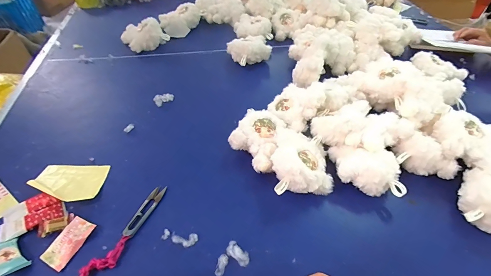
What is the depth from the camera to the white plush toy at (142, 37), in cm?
86.1
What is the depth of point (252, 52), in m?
0.76
